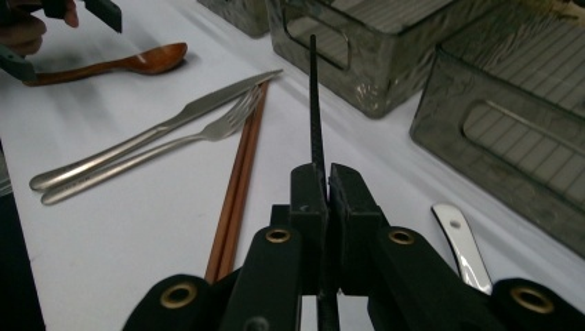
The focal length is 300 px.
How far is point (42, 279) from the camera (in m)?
0.19
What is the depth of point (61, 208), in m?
0.23
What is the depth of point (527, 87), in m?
0.25
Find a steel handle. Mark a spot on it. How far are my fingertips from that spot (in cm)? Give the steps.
Where the fingertips would meet: pixel (316, 183), depth ~ 11.2 cm
Steel handle: pixel (458, 242), depth ~ 17.4 cm
Forward = object depth - fingertip depth = 17.4 - 11.2 = 6.2 cm
Right of the fingertips ~ 8.8 cm
Down from the fingertips ~ 3.8 cm
Straight-line distance = sqrt(forward**2 + right**2 + down**2) = sqrt(6.2**2 + 8.8**2 + 3.8**2) = 11.4 cm
